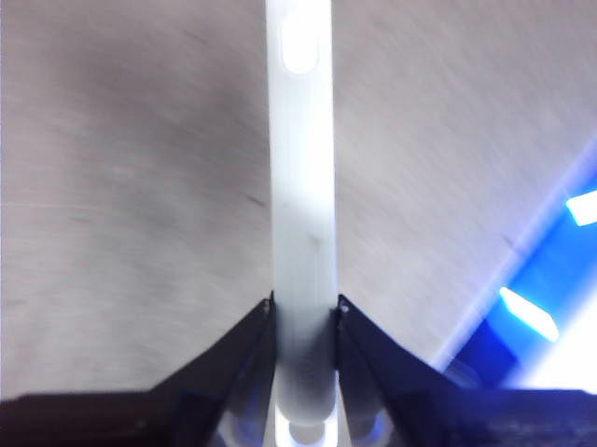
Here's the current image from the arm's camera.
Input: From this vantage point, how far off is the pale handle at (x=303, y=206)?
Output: 11.2 cm
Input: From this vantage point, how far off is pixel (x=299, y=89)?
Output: 11.1 cm
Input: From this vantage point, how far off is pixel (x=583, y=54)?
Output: 25.1 cm
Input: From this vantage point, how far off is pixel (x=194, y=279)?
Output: 28.0 cm
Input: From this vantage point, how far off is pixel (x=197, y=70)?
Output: 28.5 cm
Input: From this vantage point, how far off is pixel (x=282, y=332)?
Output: 11.6 cm
